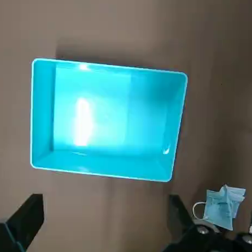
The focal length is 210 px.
depth order pixel (92, 53) vs pixel (248, 247) - farther - pixel (92, 53)
estimated 3D distance, the blue box near (106, 120) to pixel (103, 172) - 138 mm
nearest pick (pixel (179, 9), pixel (237, 216)) - pixel (179, 9)
depth of the blue box near (106, 120) - 545 mm
pixel (110, 16) z distance from camera - 496 mm
pixel (103, 172) range from camera - 476 mm
